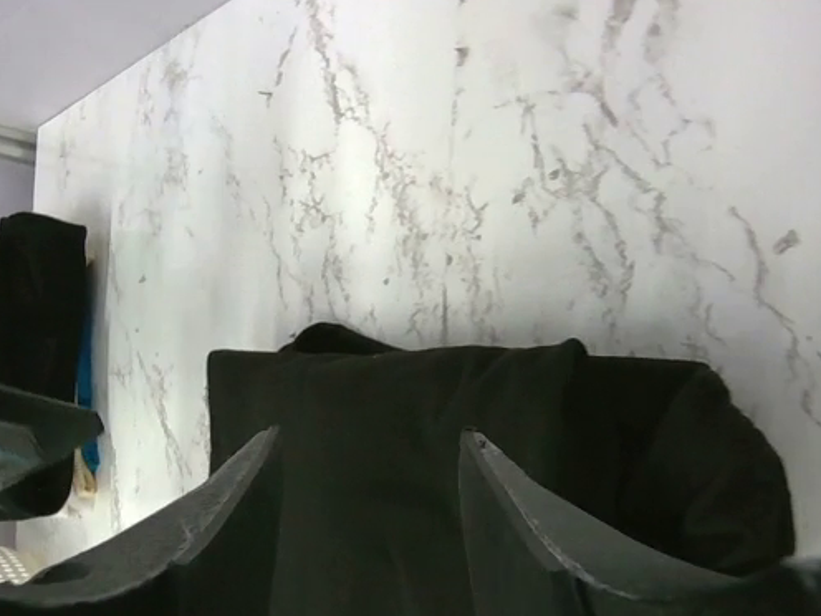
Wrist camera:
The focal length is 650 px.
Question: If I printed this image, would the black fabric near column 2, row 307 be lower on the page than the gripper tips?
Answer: No.

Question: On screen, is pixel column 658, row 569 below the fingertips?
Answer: Yes.

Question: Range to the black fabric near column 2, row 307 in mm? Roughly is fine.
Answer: 491 mm.

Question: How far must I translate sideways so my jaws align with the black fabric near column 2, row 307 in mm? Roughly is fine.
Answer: 284 mm to the left.

